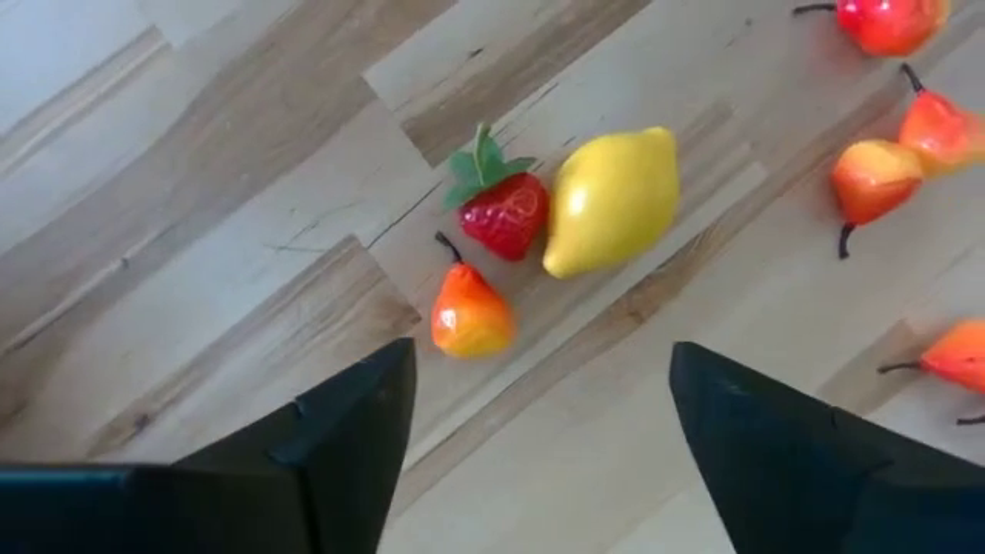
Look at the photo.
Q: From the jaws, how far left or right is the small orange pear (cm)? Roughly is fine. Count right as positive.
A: -2
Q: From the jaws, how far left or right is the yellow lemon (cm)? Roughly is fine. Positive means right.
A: +3
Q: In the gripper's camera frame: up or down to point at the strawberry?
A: up
